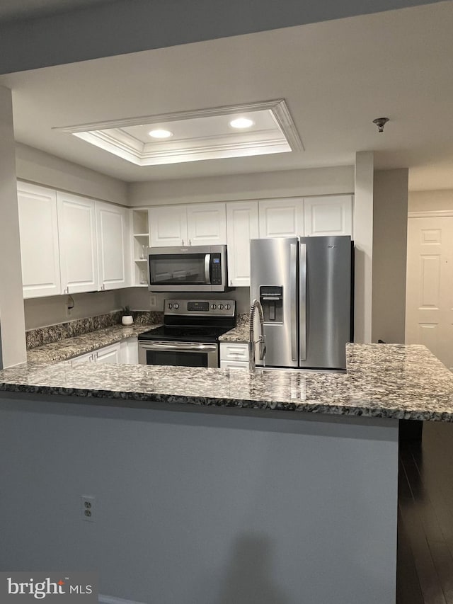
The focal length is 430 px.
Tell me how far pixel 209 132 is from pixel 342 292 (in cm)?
155

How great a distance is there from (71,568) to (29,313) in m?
2.02

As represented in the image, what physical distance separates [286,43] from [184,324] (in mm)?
3147

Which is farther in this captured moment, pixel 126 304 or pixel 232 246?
pixel 126 304

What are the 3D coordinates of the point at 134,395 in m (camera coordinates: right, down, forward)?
(-0.34, 0.35, 1.59)

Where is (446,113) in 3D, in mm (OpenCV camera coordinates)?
(1231, -1051, 2395)

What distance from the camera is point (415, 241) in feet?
18.2

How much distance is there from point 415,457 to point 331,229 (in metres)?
1.96

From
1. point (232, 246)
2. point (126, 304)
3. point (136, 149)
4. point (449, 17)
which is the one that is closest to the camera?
point (449, 17)

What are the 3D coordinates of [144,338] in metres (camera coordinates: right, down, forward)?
(-0.76, 0.34, 3.93)

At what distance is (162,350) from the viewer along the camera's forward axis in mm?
3830

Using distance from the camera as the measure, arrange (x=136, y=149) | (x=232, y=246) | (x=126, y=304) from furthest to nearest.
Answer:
(x=126, y=304) → (x=232, y=246) → (x=136, y=149)

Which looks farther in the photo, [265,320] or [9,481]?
[265,320]

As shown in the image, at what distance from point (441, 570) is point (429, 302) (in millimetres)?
4063

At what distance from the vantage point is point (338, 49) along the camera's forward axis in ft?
5.43

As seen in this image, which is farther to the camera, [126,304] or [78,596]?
[126,304]

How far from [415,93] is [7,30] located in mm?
1879

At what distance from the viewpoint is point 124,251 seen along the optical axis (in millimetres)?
4242

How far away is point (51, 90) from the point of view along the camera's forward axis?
2004mm

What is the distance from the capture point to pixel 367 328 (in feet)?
11.0

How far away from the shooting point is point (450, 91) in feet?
6.86

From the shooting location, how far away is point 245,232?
13.1ft

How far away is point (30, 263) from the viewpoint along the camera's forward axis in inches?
115
